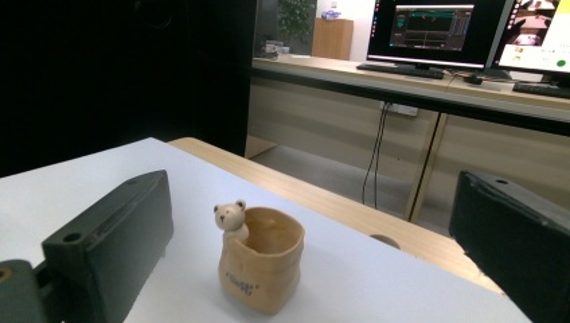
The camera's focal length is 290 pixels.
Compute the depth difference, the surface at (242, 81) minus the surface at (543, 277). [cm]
Roughly 127 centimetres
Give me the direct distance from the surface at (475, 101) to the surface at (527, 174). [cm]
Roughly 53 centimetres
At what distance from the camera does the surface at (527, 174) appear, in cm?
Roughly 122 centimetres
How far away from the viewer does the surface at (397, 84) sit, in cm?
Roughly 122 centimetres
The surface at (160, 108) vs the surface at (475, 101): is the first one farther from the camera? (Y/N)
Y
